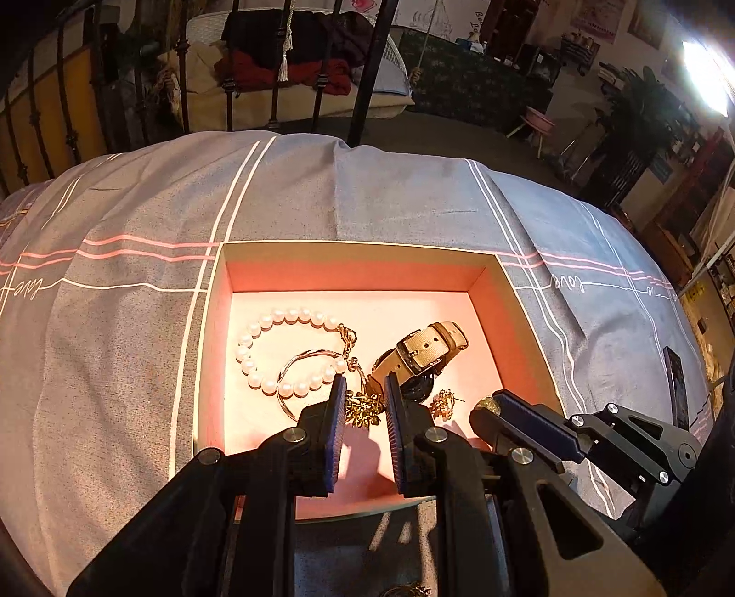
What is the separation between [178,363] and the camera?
0.481ft

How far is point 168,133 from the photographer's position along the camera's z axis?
0.83 meters

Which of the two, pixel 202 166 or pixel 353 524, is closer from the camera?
pixel 353 524

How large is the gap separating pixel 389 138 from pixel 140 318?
5.605ft

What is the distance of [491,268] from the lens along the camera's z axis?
8.06 inches

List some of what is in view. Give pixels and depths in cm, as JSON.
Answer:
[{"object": "grey-blue cotton duvet", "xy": [138, 322], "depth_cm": 14.8}]

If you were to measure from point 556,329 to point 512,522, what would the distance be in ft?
0.80

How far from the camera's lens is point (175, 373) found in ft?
0.47

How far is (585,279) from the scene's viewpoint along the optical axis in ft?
0.93

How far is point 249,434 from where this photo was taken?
140mm

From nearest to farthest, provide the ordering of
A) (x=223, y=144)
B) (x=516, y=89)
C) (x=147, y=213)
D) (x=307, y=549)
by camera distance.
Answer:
1. (x=307, y=549)
2. (x=147, y=213)
3. (x=223, y=144)
4. (x=516, y=89)

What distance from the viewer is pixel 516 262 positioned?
0.28 meters

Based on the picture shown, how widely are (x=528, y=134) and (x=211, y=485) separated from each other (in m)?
3.27

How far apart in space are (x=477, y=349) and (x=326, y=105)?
117.2 cm

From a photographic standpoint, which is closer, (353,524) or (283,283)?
(353,524)

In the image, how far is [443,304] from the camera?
0.737 feet

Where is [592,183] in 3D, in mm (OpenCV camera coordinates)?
(1862, -1039, 1601)

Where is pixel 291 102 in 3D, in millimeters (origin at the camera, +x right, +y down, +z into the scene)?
(-304, -828, 877)
